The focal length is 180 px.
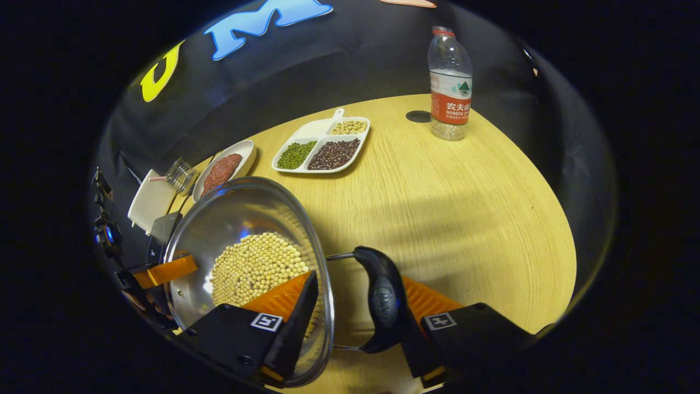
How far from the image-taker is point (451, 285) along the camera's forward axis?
0.404 feet

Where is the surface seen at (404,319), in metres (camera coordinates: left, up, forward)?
(-0.030, -0.075, 0.074)

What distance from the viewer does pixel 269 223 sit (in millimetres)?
190

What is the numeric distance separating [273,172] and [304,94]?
0.896ft

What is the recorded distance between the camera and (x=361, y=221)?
19.0 cm

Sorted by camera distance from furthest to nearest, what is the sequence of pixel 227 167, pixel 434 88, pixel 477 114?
pixel 227 167, pixel 477 114, pixel 434 88

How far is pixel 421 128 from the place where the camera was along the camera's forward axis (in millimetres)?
264

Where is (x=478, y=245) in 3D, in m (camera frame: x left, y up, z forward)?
(-0.127, -0.049, 0.136)

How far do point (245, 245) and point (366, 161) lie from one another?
0.705 ft

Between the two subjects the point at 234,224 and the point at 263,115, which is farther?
the point at 263,115

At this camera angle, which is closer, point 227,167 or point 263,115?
point 227,167

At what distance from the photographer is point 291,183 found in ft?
0.860

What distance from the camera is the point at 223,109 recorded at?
358 millimetres

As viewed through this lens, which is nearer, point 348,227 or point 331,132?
point 348,227

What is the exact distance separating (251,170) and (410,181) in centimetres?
31.2

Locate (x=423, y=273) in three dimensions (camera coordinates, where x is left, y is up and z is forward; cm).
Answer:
(-6.6, -7.5, 13.9)

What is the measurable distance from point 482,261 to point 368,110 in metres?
0.384

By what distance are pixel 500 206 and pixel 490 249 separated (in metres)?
0.062

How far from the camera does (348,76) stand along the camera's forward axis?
33.6cm

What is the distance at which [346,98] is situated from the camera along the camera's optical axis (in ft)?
1.286

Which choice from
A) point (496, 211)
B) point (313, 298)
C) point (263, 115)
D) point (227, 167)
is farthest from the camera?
point (263, 115)

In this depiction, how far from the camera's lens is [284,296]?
0.094 metres

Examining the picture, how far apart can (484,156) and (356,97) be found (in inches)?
13.95
